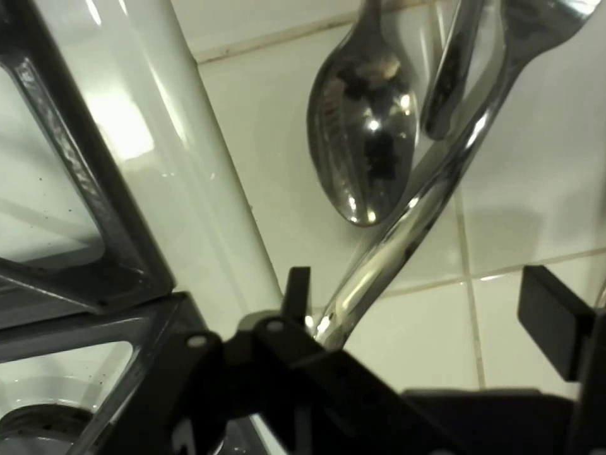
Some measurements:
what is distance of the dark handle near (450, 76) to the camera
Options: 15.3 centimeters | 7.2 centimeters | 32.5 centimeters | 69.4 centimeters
15.3 centimeters
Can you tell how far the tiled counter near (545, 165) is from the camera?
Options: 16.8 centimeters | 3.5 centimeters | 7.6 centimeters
16.8 centimeters
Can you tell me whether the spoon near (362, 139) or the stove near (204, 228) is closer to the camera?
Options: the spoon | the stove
the spoon
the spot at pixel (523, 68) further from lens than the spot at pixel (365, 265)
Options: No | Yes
No
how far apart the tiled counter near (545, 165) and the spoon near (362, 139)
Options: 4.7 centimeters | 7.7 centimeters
7.7 centimeters
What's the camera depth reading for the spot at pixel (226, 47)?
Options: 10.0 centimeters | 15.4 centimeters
15.4 centimeters
